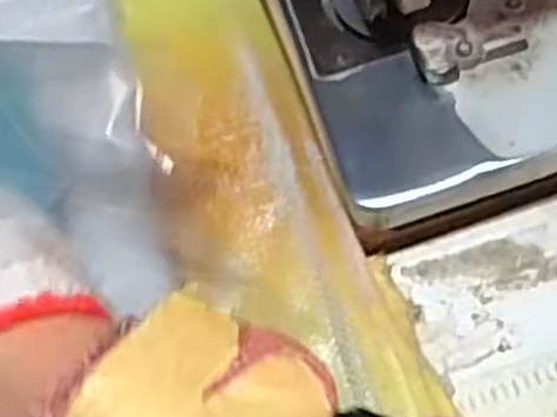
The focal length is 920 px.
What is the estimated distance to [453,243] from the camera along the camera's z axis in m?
0.433

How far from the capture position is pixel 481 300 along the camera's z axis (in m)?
0.416

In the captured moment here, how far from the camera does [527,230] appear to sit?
429 millimetres

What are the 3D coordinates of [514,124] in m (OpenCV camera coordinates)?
(0.105, -0.037, 0.398)

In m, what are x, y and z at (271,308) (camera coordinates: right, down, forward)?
(-0.002, 0.042, 0.401)

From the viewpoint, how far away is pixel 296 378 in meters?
0.283

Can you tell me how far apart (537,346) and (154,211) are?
18.2cm

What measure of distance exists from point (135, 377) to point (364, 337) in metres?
0.142

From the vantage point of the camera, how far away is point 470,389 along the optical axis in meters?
0.397

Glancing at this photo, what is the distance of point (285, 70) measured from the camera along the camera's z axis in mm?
460

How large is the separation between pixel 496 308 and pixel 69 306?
19.6 cm

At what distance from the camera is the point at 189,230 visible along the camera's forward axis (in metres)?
0.425

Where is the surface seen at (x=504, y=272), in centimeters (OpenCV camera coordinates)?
(10.5, 3.0, 42.1)

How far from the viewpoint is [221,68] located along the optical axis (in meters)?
0.468

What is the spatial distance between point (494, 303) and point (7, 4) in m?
0.289

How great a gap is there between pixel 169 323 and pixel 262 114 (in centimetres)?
18.1

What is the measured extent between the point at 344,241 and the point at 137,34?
166 mm

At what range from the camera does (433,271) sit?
0.428 meters
